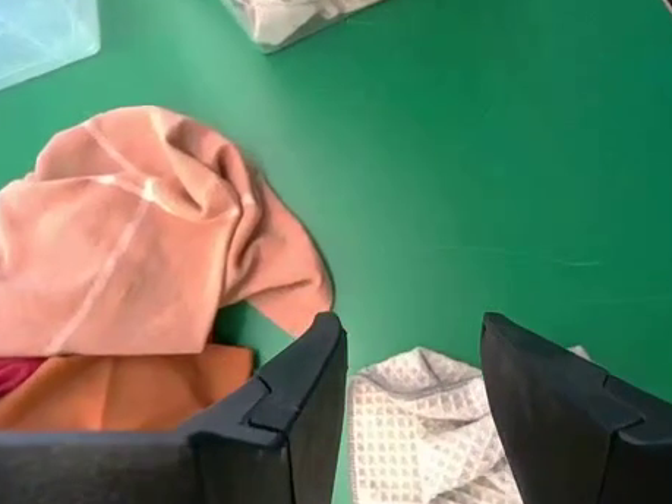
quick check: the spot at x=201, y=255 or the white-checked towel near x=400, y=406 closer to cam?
white-checked towel near x=400, y=406

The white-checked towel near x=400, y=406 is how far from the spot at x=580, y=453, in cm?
23.5

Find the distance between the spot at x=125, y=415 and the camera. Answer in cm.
29.2

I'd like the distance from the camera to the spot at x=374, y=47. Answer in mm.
394

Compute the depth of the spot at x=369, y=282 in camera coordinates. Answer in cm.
33.0

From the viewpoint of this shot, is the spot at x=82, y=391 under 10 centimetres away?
nope

